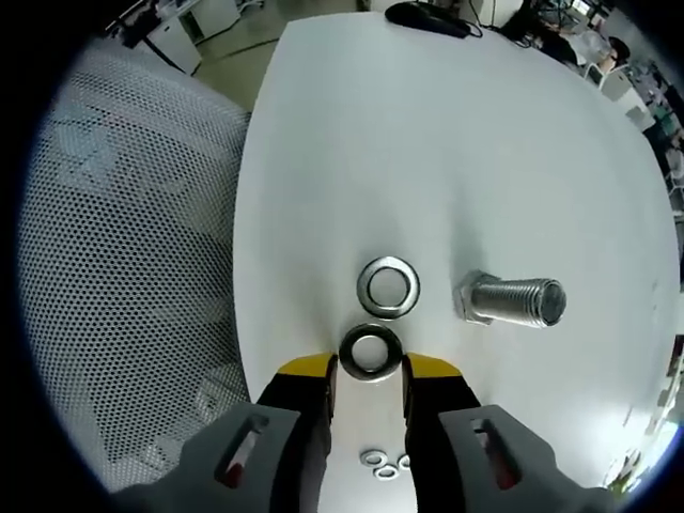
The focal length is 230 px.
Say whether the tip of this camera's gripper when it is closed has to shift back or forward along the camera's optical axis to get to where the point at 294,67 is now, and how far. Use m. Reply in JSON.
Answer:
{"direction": "forward", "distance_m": 0.025}

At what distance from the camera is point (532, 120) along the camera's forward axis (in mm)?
143

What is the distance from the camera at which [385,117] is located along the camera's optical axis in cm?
14.1

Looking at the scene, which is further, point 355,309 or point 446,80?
point 446,80

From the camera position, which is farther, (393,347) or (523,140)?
(523,140)

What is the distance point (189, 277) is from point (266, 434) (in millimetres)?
122

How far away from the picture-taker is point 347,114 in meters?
0.14

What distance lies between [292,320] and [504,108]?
247 mm

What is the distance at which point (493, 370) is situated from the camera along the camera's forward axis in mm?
117

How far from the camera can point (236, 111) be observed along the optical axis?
140mm

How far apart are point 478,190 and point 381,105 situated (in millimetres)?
95

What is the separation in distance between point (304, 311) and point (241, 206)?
0.265ft

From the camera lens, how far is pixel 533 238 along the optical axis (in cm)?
12.8

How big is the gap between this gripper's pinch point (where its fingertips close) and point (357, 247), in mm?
62

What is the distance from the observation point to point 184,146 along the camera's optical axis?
110mm

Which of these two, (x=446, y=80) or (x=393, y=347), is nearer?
(x=393, y=347)

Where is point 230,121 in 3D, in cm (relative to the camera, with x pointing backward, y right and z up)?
(-13.7, -10.6, 11.0)

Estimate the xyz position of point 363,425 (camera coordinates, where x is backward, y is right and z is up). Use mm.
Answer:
(-114, 2, -107)

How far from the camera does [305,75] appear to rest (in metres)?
0.15

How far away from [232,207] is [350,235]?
98 mm

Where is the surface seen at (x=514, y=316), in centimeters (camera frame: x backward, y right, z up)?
(-7.7, 6.5, -2.5)

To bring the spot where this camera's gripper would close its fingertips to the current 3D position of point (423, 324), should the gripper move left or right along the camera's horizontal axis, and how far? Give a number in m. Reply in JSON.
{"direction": "right", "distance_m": 0.025}

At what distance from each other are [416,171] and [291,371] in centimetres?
13.3

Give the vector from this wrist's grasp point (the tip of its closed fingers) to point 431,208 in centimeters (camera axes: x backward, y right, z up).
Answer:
(-0.4, 3.2, 8.4)

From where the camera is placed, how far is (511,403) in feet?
0.37
